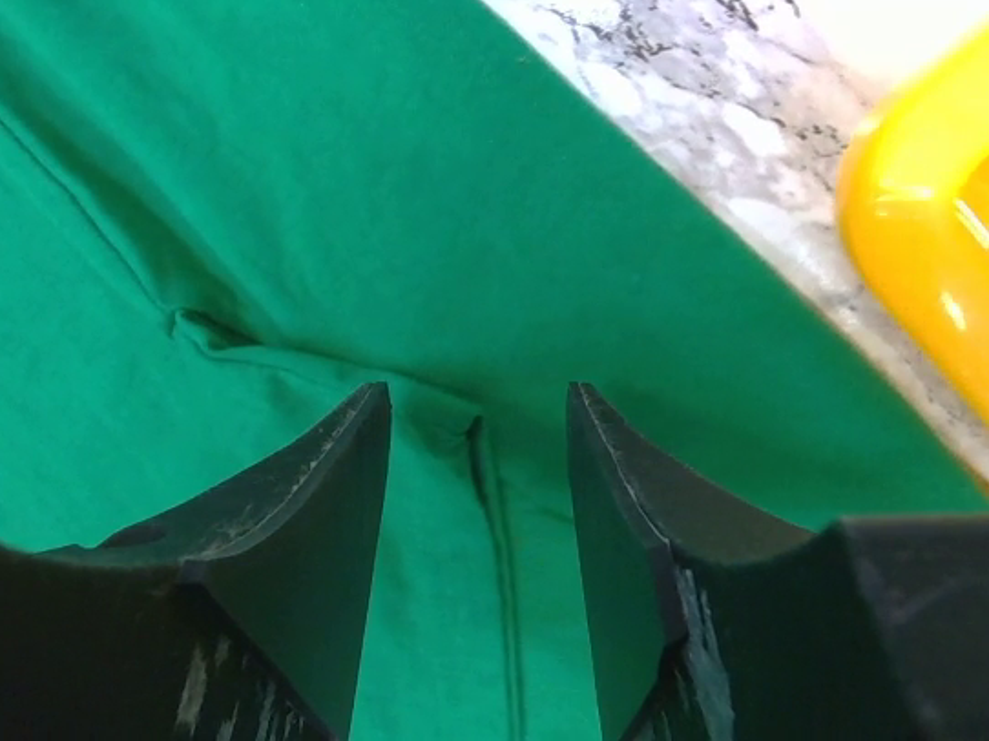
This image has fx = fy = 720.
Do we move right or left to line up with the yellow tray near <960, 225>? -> Right.
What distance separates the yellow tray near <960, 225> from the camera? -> 8.6 cm.
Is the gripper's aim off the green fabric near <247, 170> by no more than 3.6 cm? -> Nope.
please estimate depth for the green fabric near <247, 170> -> 17.4 cm.
